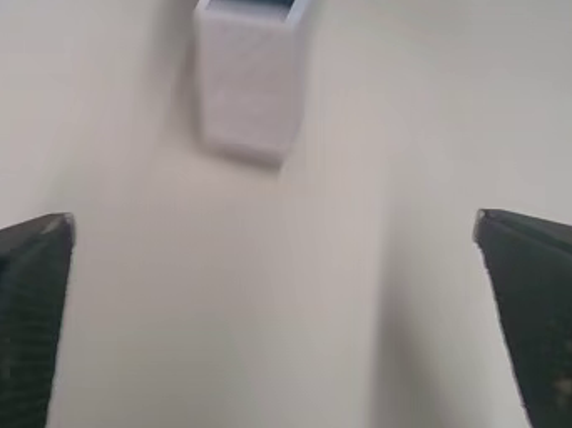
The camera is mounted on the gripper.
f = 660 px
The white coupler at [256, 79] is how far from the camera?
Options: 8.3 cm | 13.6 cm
13.6 cm
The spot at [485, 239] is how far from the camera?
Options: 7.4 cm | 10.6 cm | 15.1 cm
10.6 cm
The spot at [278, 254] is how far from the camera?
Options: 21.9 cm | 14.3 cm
14.3 cm
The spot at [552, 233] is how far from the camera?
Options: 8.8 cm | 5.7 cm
8.8 cm
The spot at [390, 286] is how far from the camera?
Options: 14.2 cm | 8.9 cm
14.2 cm
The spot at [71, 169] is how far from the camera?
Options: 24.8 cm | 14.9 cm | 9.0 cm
14.9 cm
